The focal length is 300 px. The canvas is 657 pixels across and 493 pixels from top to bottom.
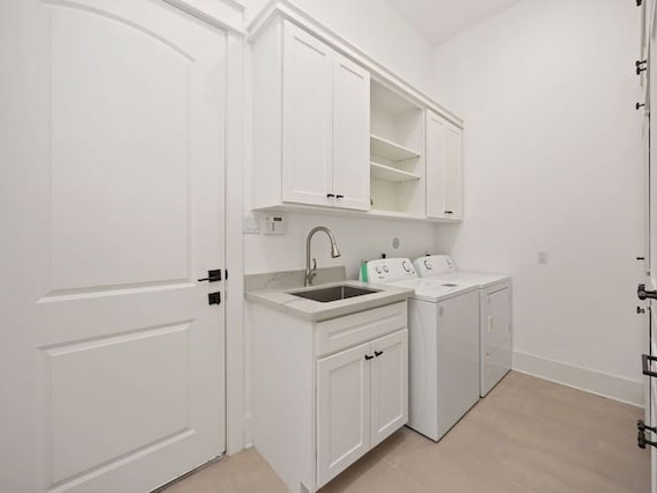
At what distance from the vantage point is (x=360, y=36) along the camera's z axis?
250 centimetres

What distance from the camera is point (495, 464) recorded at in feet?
5.08

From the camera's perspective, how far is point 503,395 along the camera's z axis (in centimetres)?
223

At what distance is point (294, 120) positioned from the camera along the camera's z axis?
157cm

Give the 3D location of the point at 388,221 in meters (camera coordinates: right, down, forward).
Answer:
(0.54, -0.22, 2.65)

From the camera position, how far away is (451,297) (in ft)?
6.09

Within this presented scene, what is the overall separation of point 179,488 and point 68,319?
37.6 inches

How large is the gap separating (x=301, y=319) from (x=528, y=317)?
7.49 ft

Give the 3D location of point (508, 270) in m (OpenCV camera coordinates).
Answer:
(1.66, 0.22, 2.71)

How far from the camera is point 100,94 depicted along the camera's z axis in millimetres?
1283

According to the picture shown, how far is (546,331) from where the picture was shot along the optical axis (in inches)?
98.7

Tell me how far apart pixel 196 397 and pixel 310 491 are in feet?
2.35

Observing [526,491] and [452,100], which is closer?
[526,491]

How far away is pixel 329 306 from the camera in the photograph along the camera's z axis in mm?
1369

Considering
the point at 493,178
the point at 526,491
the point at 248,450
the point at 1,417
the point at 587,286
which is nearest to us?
the point at 1,417

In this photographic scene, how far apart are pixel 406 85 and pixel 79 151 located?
2.10 meters

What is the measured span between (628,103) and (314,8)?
7.83 ft

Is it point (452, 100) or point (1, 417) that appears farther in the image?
point (452, 100)

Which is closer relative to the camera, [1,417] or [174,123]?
[1,417]

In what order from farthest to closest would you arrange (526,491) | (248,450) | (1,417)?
(248,450) > (526,491) > (1,417)

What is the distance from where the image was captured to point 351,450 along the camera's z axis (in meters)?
1.43

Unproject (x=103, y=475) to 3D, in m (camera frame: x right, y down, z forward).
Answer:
(-0.98, 0.99, 1.30)

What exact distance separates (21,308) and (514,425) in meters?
2.62
